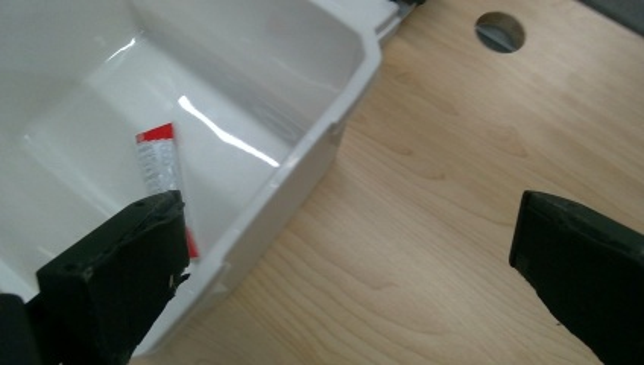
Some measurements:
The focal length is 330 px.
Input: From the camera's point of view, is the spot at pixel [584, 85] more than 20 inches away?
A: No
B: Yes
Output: A
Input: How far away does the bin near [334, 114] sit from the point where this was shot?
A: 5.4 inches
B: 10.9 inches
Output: A
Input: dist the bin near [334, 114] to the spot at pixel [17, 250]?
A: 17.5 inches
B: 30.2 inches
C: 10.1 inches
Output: C
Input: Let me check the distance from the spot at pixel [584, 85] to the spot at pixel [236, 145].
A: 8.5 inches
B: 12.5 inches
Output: B
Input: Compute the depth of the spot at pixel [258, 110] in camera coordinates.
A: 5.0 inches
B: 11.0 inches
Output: B
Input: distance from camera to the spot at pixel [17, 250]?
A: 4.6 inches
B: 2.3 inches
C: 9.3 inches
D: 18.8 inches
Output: C
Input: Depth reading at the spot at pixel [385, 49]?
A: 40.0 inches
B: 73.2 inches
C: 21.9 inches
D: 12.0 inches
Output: D
